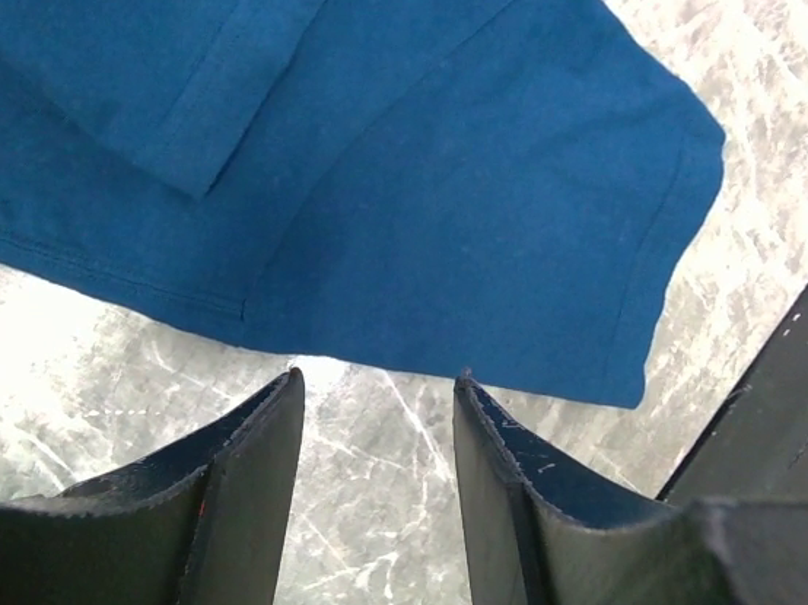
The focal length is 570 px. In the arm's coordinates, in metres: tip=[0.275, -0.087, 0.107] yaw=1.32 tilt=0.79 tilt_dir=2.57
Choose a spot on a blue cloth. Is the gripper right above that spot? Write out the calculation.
Blue cloth: at (452, 175)
Spot straight below the gripper: (319, 331)
Gap right in the image ≈ 0.059 m
Gap up in the image ≈ 0.066 m
Image right, in the arm's axes = (cos(yaw), sin(yaw)) = (cos(1.32), sin(1.32)) = (0.248, 0.969)
Image up, in the arm's axes = (-sin(yaw), cos(yaw)) = (-0.969, 0.248)
Move = gap right × image right + gap up × image up = 0.059 × (0.248, 0.969) + 0.066 × (-0.969, 0.248) = (-0.049, 0.074) m
Goal = tip + move = (0.275, -0.087) + (-0.049, 0.074) = (0.226, -0.013) m
Distance to move = √((-0.049)² + 0.074²) = 0.089 m
Lined up (within 0.02 m)? 0.089 ≥ 0.02, so no
